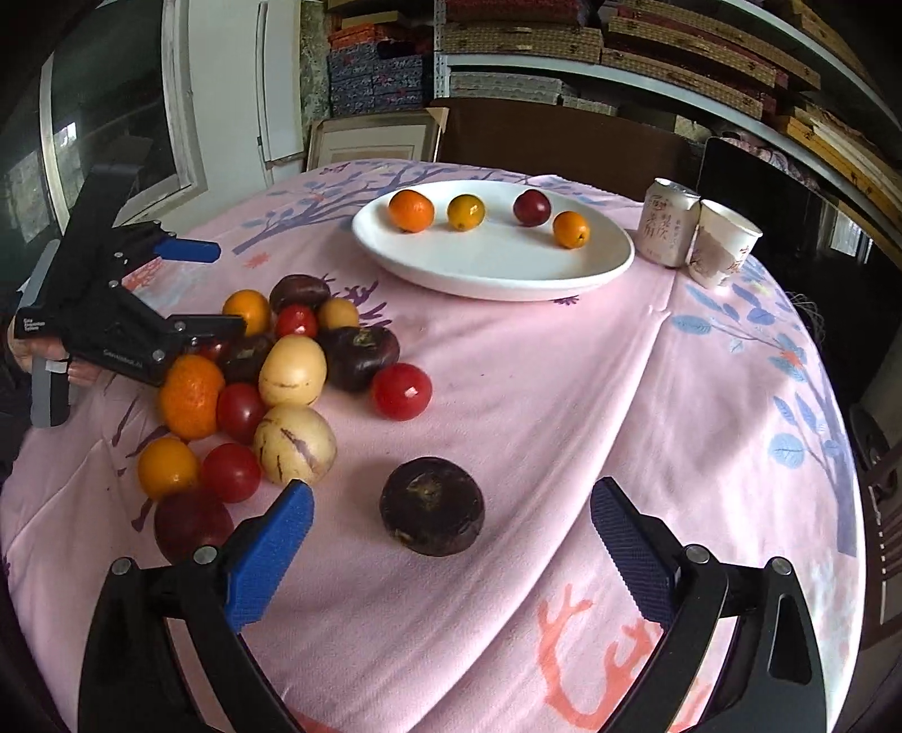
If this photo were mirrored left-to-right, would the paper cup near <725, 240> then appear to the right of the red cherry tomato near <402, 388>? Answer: no
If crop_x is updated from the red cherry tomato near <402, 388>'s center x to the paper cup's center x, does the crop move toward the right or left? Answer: right
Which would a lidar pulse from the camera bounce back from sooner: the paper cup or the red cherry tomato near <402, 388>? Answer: the red cherry tomato
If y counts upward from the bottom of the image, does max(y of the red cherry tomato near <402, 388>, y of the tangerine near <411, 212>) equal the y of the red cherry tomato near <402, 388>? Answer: no
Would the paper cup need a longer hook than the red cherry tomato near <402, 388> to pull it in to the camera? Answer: yes
